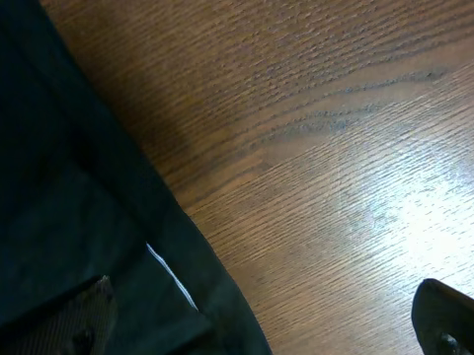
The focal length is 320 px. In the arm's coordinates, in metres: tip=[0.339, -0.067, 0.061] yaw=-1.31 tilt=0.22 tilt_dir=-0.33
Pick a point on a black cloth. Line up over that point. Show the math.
Black cloth: at (63, 202)
Going straight down, the gripper lands at: (246, 210)
Gap right in the picture ≈ -0.089 m
Gap up in the picture ≈ 0.006 m
Picture right, in the arm's axes = (cos(yaw), sin(yaw)) = (cos(-1.31), sin(-1.31)) = (0.258, -0.966)
Picture up, in the arm's axes = (-sin(yaw), cos(yaw)) = (0.966, 0.258)
Move = gap right · picture right + gap up · picture up = -0.089 · (0.258, -0.966) + 0.006 · (0.966, 0.258) = (-0.017, 0.088) m
Goal = tip + move = (0.339, -0.067) + (-0.017, 0.088) = (0.322, 0.021) m
Distance to move = √((-0.017)² + 0.088²) = 0.090 m
Lined up before the move (within 0.02 m)? 0.090 ≥ 0.02, so no
